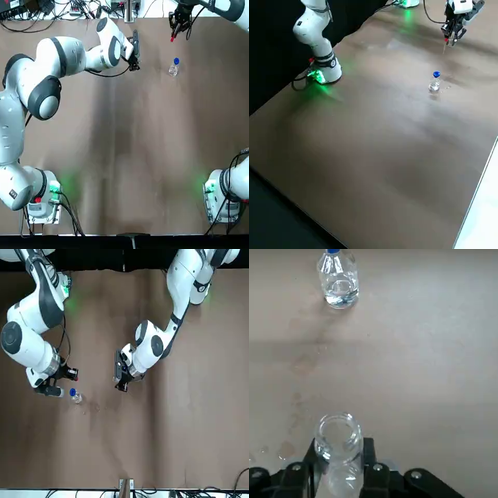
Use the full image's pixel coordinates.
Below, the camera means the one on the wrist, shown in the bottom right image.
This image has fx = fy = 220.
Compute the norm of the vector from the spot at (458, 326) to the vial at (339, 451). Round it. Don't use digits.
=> Twenty-eight centimetres.
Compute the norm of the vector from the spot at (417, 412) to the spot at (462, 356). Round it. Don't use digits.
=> Ten centimetres.
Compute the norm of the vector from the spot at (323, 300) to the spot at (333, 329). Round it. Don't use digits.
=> Six centimetres.
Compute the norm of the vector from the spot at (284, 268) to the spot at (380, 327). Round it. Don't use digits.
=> Twenty-three centimetres.
